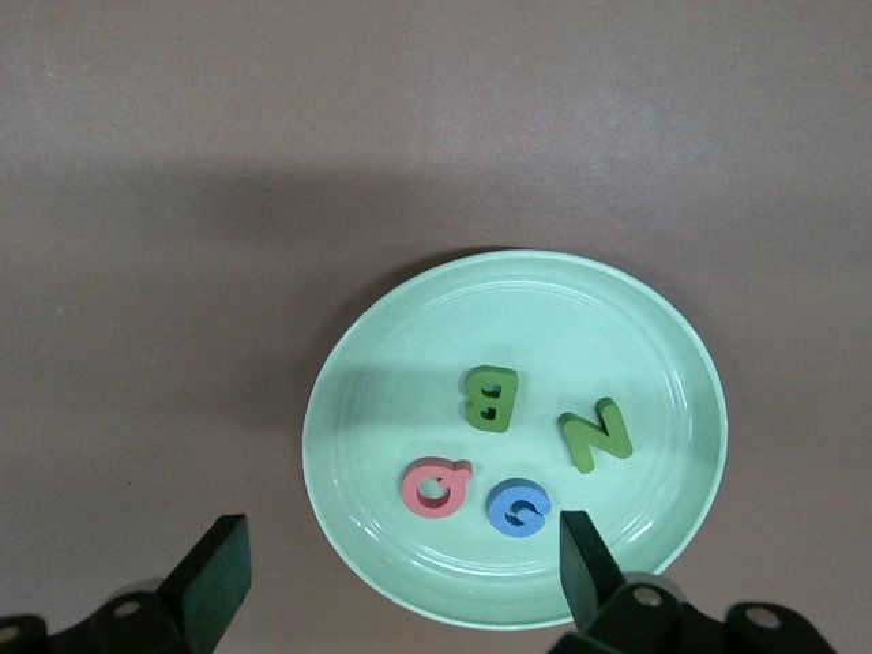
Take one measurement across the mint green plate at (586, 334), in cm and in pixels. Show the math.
Actual size: about 19.4 cm
Edges: (328, 536), (698, 338)
Size in the image = sqrt((698 - 328)^2 + (536 - 338)^2) = 420 px
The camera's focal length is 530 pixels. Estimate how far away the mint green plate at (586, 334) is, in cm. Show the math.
Distance from the camera = focal length * actual size / size in the image = 530 * 19.4 / 420 = 24.5 cm
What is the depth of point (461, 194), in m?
0.237
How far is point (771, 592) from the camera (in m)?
0.295
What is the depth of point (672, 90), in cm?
22.5
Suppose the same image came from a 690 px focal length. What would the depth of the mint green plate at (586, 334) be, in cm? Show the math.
Distance from the camera = focal length * actual size / size in the image = 690 * 19.4 / 420 = 31.9 cm
